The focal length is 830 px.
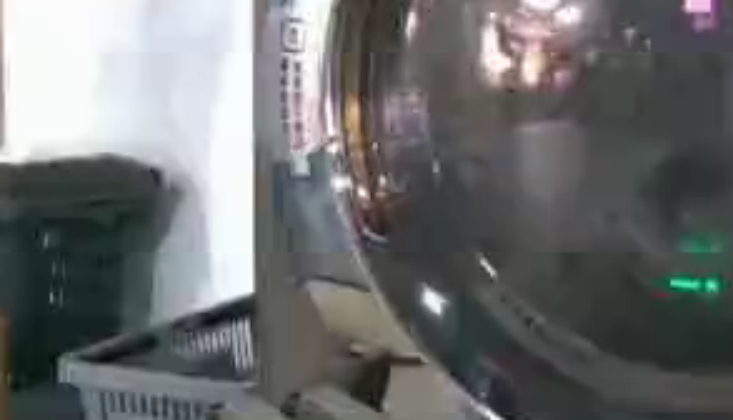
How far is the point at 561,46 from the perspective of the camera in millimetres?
525

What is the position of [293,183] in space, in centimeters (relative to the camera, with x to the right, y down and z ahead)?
(-4.6, -1.8, 58.6)

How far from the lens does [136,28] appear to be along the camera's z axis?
6.631ft

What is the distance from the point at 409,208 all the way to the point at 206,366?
68.9 centimetres

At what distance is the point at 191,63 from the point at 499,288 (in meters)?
1.467

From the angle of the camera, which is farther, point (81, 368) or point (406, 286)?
point (81, 368)

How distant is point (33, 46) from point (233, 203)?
78.6 centimetres

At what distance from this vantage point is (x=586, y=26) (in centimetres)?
51.3

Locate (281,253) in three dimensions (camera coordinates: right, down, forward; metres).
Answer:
(-0.059, 0.032, 0.647)

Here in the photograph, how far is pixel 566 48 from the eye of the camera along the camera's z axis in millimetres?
523

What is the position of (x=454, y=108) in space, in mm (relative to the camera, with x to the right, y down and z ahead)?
(62, -70, 572)

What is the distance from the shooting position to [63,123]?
2.195m

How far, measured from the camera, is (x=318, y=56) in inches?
22.01

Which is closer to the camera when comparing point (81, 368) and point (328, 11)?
point (328, 11)

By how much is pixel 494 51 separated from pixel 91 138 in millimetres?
1736

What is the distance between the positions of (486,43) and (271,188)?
185mm

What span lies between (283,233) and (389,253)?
93 millimetres

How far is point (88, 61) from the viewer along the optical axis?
2127 mm

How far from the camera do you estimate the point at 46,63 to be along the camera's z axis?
2231 millimetres

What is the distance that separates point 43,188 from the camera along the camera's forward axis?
67.45 inches
